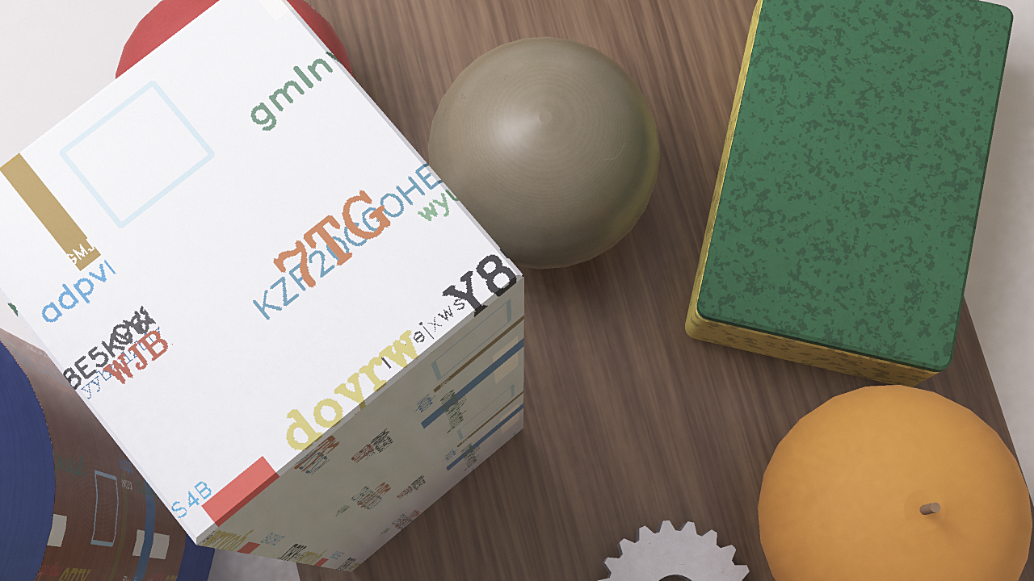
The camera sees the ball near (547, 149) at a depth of 0.394 metres.
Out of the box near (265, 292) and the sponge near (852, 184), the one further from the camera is the sponge.
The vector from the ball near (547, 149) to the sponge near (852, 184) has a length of 0.092 metres.
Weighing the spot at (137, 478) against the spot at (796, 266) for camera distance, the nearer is the spot at (137, 478).
